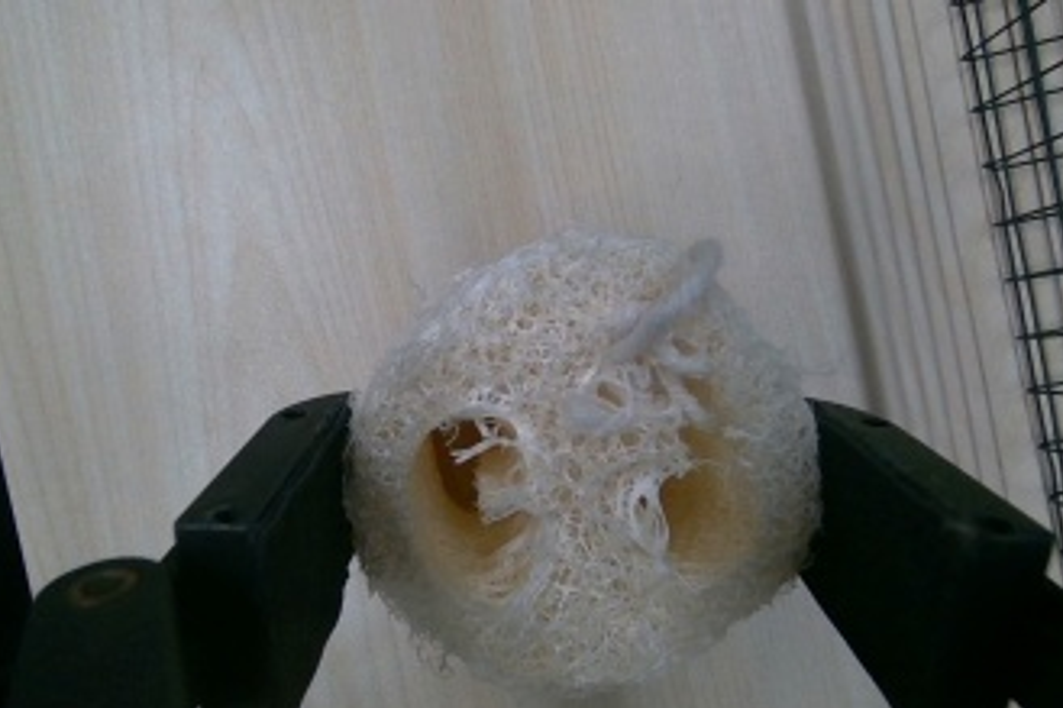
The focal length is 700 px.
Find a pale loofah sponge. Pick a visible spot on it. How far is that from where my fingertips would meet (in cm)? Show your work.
Where the fingertips would meet: pixel (557, 441), depth: about 11.2 cm
Pale loofah sponge: pixel (583, 480), depth: about 8.1 cm
Ahead = object depth - fingertip depth = 8.1 - 11.2 = -3.1 cm
Right of the fingertips: about 0.0 cm
Down from the fingertips: about 0.2 cm
Total distance = sqrt(ahead^2 + right^2 + down^2) = sqrt((-3.1)^2 + 0.0^2 + 0.2^2) = 3.1 cm
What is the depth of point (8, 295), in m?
0.17
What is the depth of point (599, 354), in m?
0.08
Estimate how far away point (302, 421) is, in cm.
9.0
